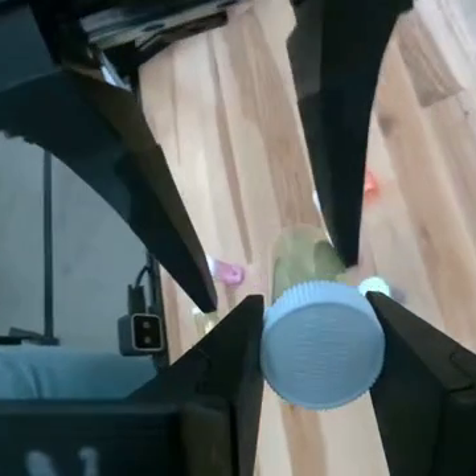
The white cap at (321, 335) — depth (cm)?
9 cm
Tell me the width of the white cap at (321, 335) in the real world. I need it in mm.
24 mm
